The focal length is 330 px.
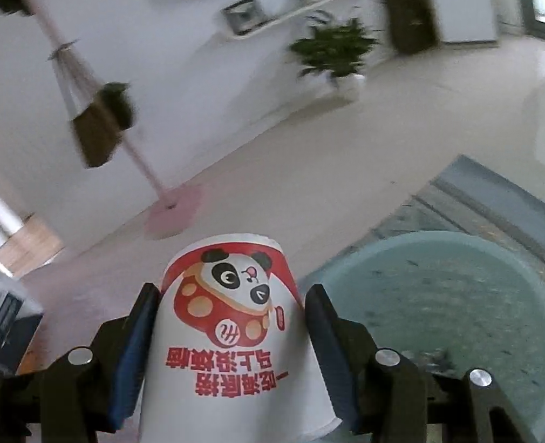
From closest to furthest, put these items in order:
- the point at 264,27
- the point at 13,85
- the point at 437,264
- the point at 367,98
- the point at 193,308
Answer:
the point at 193,308
the point at 437,264
the point at 13,85
the point at 264,27
the point at 367,98

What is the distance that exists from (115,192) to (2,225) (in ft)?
6.191

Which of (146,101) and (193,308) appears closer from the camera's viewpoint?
(193,308)

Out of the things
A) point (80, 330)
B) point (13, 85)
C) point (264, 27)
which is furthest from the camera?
point (264, 27)

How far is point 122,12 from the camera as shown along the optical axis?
1.177 metres

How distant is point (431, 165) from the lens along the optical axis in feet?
3.997

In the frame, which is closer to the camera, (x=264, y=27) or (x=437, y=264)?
(x=437, y=264)

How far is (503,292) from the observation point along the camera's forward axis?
261 millimetres

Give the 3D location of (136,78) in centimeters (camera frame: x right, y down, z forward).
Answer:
(-63.2, -68.3, 137.6)

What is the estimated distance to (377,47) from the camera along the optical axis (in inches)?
73.43

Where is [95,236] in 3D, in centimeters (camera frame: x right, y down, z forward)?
(-99.5, 8.8, 168.7)

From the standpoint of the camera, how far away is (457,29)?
170.5 centimetres

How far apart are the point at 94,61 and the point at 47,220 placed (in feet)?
2.930

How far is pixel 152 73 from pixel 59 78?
45.3 centimetres

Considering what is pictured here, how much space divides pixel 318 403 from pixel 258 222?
1.258 m

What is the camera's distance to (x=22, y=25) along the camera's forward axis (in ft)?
3.161

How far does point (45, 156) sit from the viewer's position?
133.7cm

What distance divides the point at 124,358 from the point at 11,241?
332.4 cm

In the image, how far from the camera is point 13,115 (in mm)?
1157

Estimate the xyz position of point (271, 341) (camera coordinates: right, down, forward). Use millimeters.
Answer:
(0, 37, 98)

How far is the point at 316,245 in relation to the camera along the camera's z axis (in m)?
1.168

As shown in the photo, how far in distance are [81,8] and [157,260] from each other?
4.007 ft

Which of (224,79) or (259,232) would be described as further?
(224,79)
